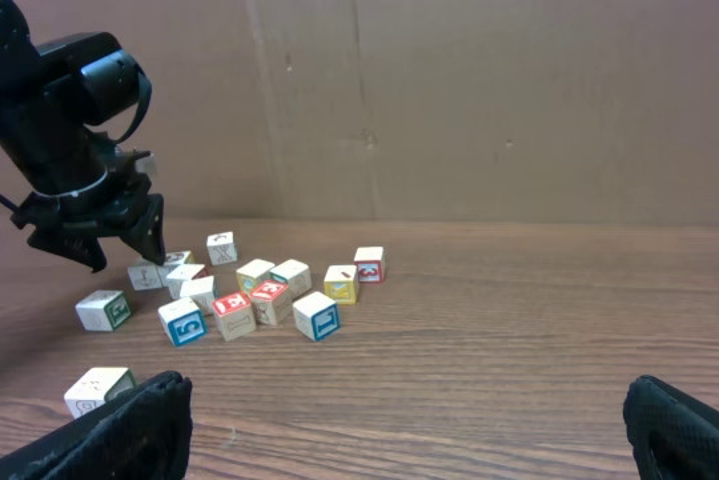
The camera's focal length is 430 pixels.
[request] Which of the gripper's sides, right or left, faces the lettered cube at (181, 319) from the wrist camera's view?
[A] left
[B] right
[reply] A
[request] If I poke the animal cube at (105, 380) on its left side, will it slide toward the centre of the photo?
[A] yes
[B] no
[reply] A
